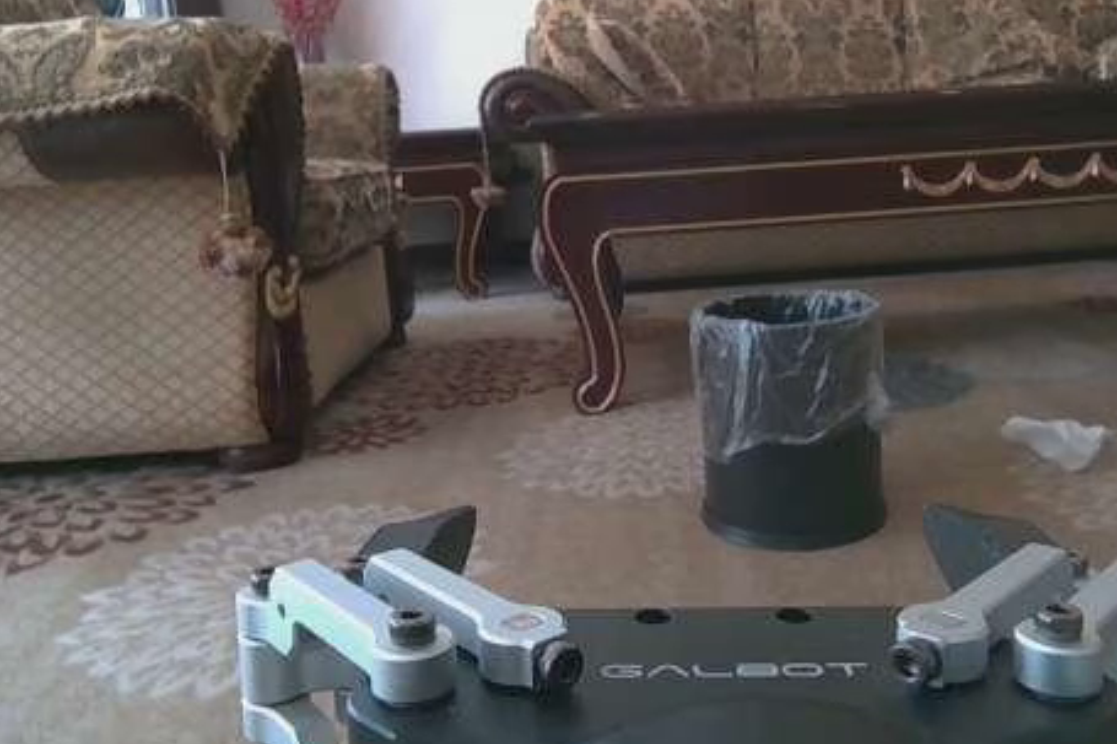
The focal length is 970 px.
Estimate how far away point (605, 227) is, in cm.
160.1
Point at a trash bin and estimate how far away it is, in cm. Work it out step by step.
Position in the image: (786, 364)
Edges: (702, 427), (886, 416)
Apparent span = √((886 - 702)² + (427 - 416)²) = 184 px
True span ≈ 20.7 cm
Depth = focal length × true span / apparent span = 970 × 20.7 / 184 = 109.1 cm
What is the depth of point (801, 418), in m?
1.066
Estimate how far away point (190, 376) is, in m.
1.407
